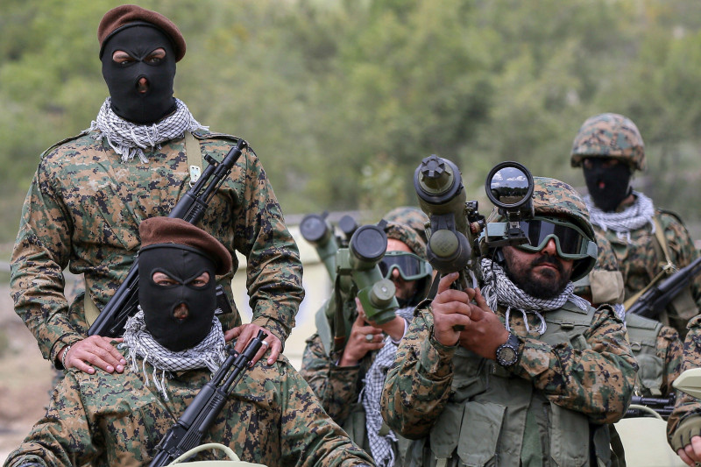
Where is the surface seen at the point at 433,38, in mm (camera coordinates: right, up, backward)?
(2737, 6430, -69937)

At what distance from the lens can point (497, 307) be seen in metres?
9.62

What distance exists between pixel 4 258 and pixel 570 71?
36410 millimetres

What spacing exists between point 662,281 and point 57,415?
7323 millimetres

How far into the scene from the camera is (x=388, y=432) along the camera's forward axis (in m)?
11.4

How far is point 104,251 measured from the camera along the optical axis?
921 centimetres

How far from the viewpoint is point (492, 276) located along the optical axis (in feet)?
31.3

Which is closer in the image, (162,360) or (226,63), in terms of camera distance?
(162,360)

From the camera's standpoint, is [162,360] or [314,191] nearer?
[162,360]

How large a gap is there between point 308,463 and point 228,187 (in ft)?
5.22

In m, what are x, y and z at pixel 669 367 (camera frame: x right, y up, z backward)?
(1.95, -0.82, -12.90)

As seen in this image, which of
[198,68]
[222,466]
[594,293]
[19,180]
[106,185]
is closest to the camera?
[222,466]

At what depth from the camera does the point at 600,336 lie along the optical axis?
9.41 m

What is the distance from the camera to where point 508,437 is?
355 inches

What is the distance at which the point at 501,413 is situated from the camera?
900cm

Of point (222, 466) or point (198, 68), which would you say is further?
point (198, 68)

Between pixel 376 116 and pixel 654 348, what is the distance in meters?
56.8

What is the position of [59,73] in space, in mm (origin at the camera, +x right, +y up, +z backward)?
(-8133, 4476, -59062)

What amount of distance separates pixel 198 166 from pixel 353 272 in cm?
210

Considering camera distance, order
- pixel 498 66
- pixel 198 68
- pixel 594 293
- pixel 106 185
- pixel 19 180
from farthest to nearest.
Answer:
pixel 498 66 → pixel 198 68 → pixel 19 180 → pixel 594 293 → pixel 106 185

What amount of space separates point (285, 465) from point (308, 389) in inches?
13.1

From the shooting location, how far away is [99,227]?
360 inches

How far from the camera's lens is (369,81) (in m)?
70.6
